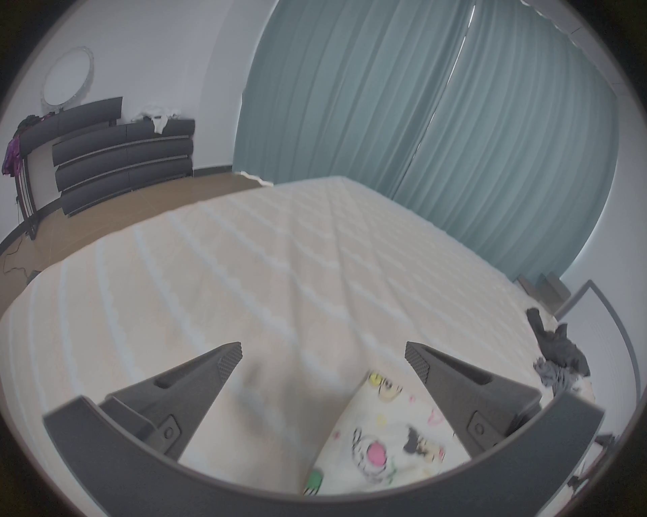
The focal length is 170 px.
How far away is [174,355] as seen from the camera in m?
0.123

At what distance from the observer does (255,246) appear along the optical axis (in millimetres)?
285

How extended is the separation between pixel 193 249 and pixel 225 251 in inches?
2.05

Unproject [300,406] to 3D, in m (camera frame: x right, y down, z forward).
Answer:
(-0.021, 0.136, 0.129)

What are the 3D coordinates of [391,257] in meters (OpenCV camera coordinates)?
(0.165, -0.003, 0.407)

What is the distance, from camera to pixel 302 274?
0.872ft

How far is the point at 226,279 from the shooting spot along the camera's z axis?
21.6 centimetres

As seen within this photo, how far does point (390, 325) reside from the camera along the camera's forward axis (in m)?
0.242

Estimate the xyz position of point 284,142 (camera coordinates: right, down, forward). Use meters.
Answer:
(-0.345, -1.031, 1.350)

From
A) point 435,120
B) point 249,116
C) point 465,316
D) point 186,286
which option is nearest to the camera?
point 186,286

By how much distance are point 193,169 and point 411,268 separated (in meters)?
1.962

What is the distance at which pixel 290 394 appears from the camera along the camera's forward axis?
136 millimetres

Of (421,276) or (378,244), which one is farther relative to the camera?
(378,244)

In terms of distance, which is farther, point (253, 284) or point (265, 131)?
point (265, 131)

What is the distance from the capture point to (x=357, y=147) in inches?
44.06

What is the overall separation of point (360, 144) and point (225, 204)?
1120mm

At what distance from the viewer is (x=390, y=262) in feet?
1.271

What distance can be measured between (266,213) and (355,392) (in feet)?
1.220

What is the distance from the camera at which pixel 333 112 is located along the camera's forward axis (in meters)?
1.063

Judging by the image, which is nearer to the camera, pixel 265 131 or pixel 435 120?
pixel 435 120

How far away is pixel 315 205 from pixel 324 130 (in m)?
1.062

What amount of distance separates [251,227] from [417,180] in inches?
45.75

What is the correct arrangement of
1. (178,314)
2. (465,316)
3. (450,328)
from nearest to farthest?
(178,314) → (450,328) → (465,316)
